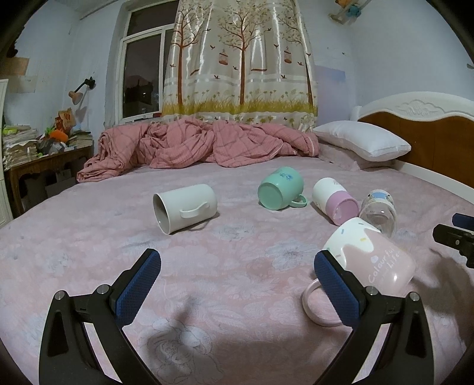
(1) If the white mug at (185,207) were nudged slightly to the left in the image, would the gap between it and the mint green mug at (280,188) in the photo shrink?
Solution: no
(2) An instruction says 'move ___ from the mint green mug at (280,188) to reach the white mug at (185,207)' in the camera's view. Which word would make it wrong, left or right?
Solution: right
